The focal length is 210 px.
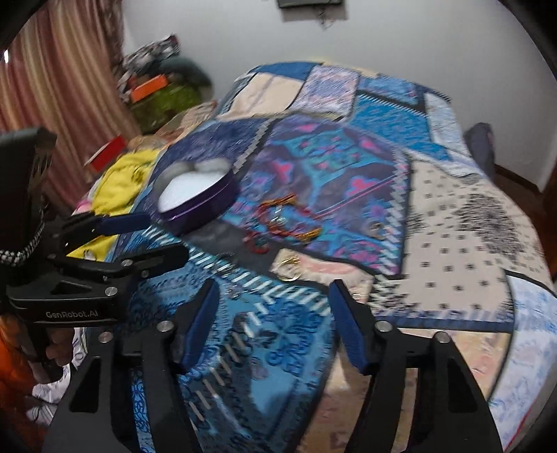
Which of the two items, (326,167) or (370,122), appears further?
(370,122)

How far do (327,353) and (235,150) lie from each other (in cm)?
27.5

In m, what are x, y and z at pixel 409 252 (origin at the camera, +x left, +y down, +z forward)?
(-0.126, 0.020, 0.167)

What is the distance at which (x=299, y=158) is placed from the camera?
0.246 metres

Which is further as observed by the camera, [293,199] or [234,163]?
[234,163]

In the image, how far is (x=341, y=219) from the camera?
0.210m

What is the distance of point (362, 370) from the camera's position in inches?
2.40

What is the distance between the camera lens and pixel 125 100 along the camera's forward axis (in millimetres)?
1182

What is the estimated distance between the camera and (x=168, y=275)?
0.177 metres

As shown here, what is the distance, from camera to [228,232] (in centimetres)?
20.8

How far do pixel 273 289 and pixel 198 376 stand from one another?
0.289ft

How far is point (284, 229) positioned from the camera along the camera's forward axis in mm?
206

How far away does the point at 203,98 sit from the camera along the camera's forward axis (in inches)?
61.38

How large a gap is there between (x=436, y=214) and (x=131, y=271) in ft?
0.879

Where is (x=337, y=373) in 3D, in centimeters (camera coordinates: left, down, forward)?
(-4.4, 9.6, 11.6)

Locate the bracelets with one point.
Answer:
[281,221]

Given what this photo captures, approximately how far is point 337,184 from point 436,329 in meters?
0.172
